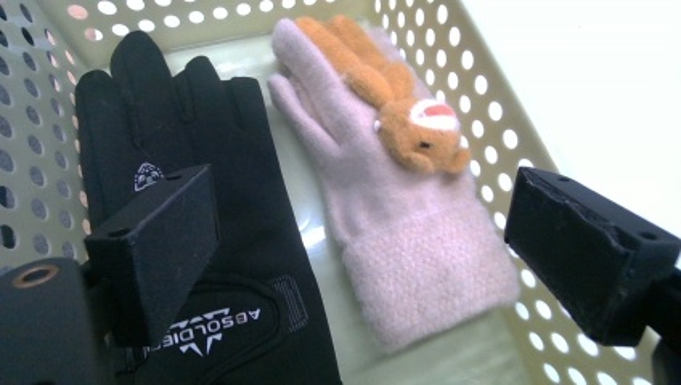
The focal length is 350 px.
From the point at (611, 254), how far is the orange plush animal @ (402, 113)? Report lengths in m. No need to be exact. ~0.11 meters
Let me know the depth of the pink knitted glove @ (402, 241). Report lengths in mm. ~163 millimeters
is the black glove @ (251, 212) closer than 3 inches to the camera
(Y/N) N
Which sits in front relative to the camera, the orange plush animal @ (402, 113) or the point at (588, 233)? the point at (588, 233)
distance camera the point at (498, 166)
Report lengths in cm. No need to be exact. ~17 centimeters
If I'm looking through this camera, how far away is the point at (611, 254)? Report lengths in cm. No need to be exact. ~7 centimeters
